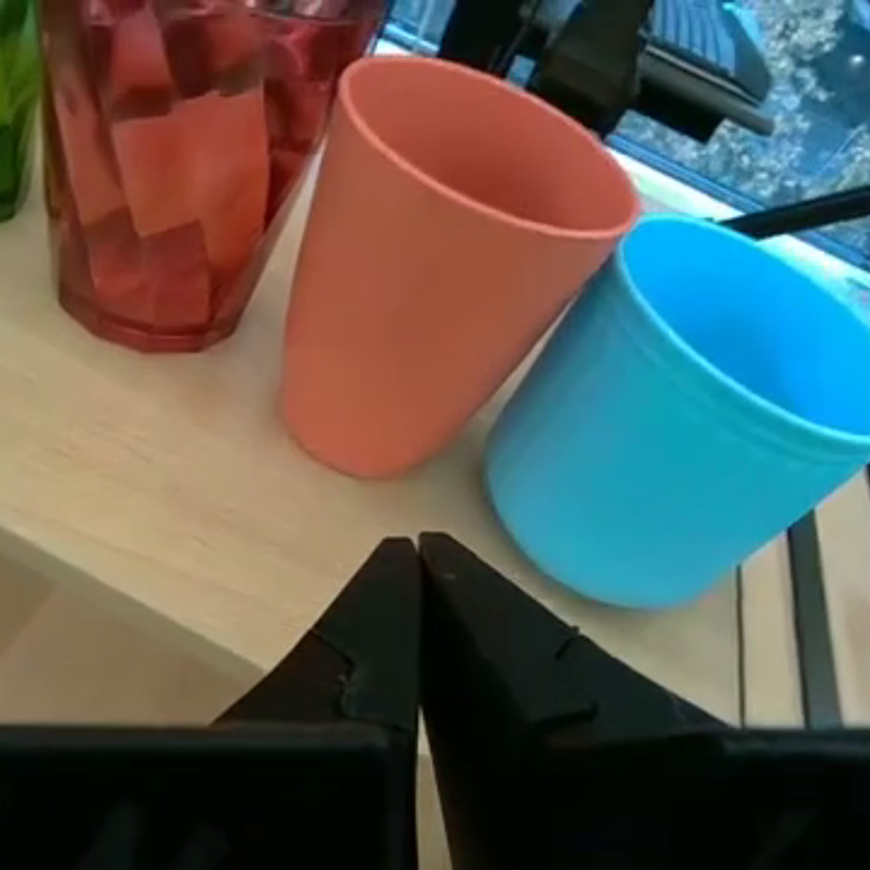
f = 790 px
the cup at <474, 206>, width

2.6 in

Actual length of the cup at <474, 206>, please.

4.4 in

